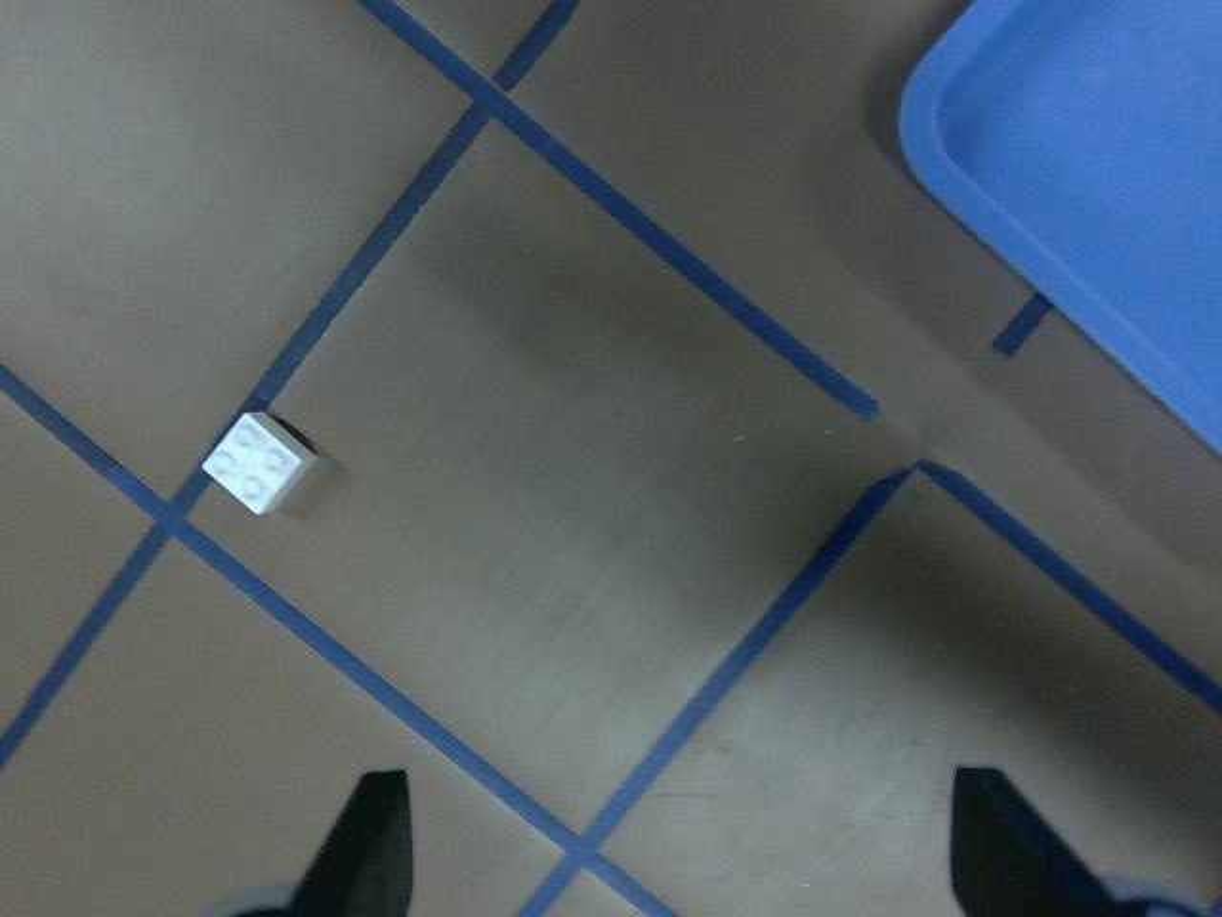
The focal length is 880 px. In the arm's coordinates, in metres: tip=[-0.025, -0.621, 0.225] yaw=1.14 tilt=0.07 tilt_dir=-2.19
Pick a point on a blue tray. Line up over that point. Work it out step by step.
Blue tray: pixel (1062, 119)
Where the gripper would land: (680, 541)
Error right in the picture ≈ 0.161 m
Error up in the picture ≈ 0.179 m
Picture right, in the arm's axes = (cos(yaw), sin(yaw)) = (cos(1.14), sin(1.14)) = (0.418, 0.909)
Picture up, in the arm's axes = (-sin(yaw), cos(yaw)) = (-0.909, 0.418)
Move = error right × picture right + error up × picture up = 0.161 × (0.418, 0.909) + 0.179 × (-0.909, 0.418) = (-0.095, 0.221) m
New position = tip + move = (-0.025, -0.621) + (-0.095, 0.221) = (-0.120, -0.400) m
Length of the move = √((-0.095)² + 0.221²) = 0.241 m
Already lined up (within 0.02 m)? 0.241 ≥ 0.02, so no
